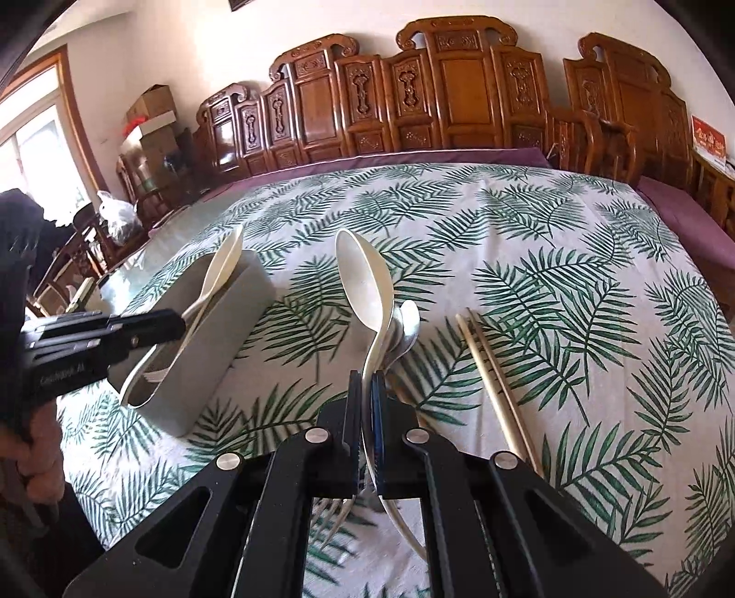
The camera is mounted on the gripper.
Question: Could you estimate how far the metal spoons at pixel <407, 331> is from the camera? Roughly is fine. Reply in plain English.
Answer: In this image, the depth of the metal spoons at pixel <407, 331> is roughly 203mm.

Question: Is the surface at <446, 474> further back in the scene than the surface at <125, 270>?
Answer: No.

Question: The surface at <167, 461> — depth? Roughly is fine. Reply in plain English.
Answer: The estimated depth of the surface at <167, 461> from the camera is 178mm.

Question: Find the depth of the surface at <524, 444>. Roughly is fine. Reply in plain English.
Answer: In this image, the depth of the surface at <524, 444> is roughly 143mm.

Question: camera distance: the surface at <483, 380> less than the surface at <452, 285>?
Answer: Yes.

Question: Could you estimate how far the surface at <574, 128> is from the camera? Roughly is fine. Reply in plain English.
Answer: The surface at <574, 128> sits 492mm from the camera.

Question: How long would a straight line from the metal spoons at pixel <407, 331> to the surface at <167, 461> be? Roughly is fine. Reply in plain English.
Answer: Straight-line distance, the metal spoons at pixel <407, 331> to the surface at <167, 461>: 238mm.

